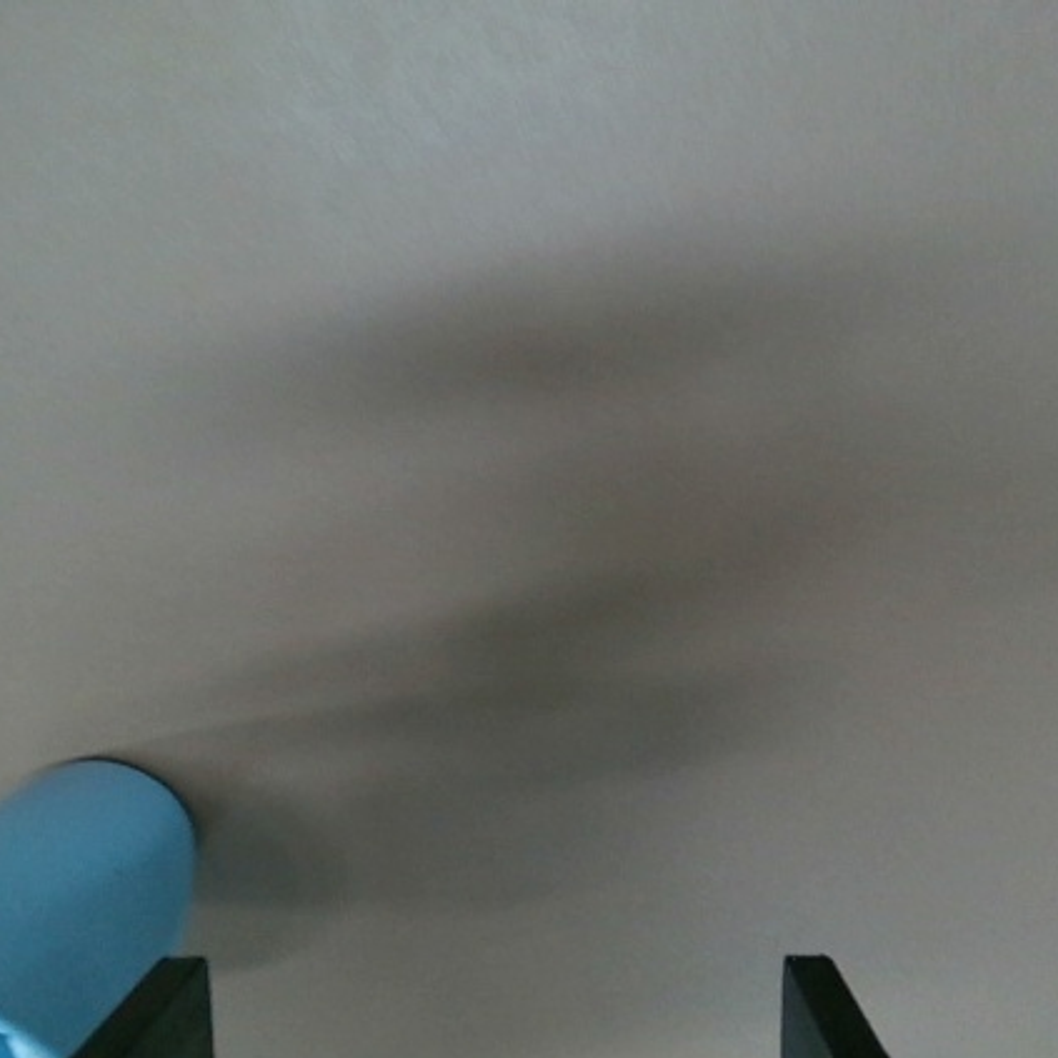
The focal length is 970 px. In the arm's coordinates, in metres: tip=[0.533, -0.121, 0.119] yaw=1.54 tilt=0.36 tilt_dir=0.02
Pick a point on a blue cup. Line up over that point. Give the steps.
Blue cup: at (1, 916)
Where the gripper would land: (513, 641)
Offset right in the image ≈ -0.118 m
Offset up in the image ≈ -0.030 m
Image right, in the arm's axes = (cos(yaw), sin(yaw)) = (cos(1.54), sin(1.54)) = (0.031, 1.000)
Image up, in the arm's axes = (-sin(yaw), cos(yaw)) = (-1.000, 0.031)
Move = offset right × image right + offset up × image up = -0.118 × (0.031, 1.000) + (-0.030) × (-1.000, 0.031) = (0.026, -0.119) m
Goal = tip + move = (0.533, -0.121) + (0.026, -0.119) = (0.559, -0.240) m
Distance to move = √(0.026² + (-0.119)²) = 0.122 m
Lined up to begin with (within 0.02 m)? 0.122 ≥ 0.02, so no
